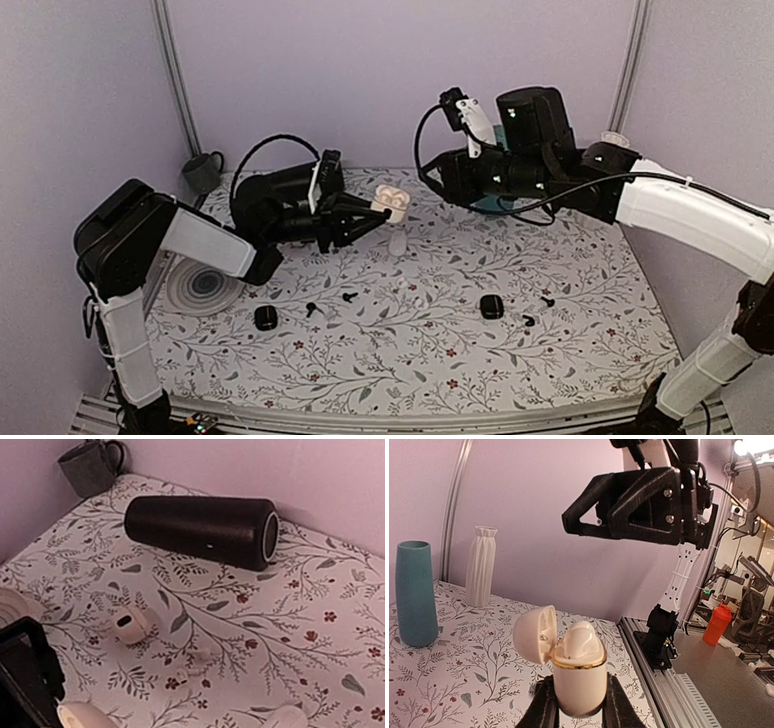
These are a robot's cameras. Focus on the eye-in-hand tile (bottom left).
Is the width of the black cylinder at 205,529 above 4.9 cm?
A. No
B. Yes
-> B
